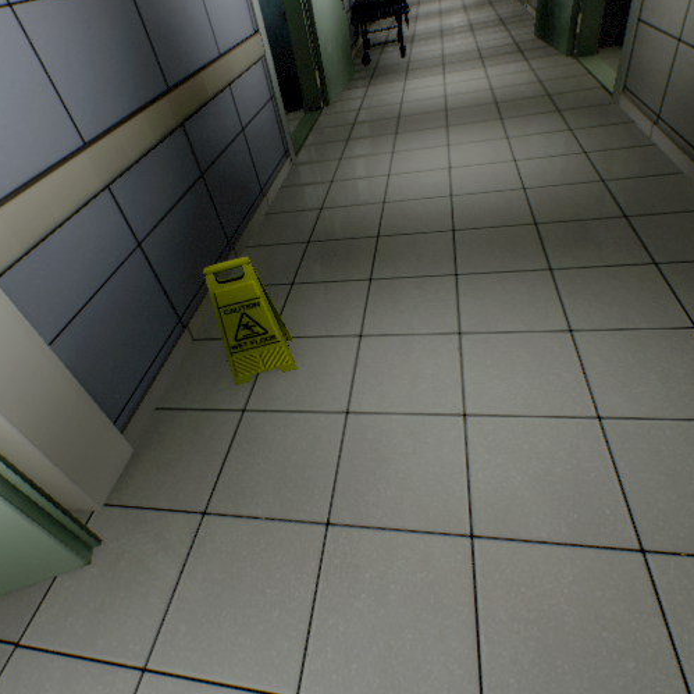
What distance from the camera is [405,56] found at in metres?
6.79

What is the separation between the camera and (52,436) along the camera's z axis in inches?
63.3

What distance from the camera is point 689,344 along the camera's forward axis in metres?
1.97

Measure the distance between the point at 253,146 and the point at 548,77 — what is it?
3582 mm

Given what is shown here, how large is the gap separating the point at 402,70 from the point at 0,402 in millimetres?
6678

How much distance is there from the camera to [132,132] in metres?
2.00

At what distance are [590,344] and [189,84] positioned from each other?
2536 mm

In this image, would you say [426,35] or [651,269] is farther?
[426,35]

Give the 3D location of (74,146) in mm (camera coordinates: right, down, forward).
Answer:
(-1112, -818, 1732)

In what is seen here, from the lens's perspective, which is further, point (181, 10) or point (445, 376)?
point (181, 10)

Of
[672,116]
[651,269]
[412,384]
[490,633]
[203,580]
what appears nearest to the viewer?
[490,633]

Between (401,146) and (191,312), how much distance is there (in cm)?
273

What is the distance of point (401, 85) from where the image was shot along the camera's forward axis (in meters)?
5.69

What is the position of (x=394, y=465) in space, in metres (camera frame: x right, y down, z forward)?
(0.18, 0.46, 1.78)

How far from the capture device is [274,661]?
1.37 m

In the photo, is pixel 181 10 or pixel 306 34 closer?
pixel 181 10

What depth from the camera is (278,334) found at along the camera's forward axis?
213 cm

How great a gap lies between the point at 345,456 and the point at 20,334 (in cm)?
127

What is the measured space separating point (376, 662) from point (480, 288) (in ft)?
5.89

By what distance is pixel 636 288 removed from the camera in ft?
7.43

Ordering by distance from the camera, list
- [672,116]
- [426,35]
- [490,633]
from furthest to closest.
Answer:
[426,35] > [672,116] > [490,633]

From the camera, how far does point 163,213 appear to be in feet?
7.57

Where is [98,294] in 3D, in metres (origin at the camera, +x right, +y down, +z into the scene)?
(-1.07, -0.23, 1.86)
